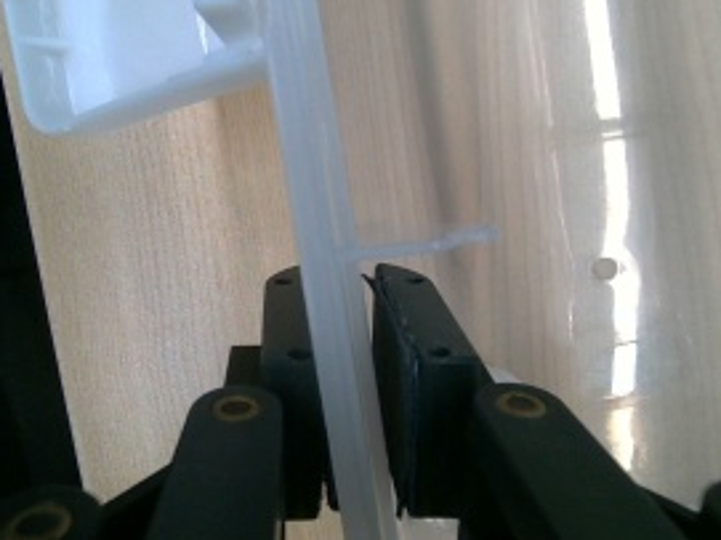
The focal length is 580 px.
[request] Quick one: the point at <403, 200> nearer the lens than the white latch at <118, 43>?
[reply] no
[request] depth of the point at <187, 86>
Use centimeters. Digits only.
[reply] 7.9
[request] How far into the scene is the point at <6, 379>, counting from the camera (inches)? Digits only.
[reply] 6.9
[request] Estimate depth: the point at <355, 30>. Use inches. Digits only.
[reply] 6.1
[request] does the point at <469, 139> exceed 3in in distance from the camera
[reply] yes
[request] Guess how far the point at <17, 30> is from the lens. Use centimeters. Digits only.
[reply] 8.8
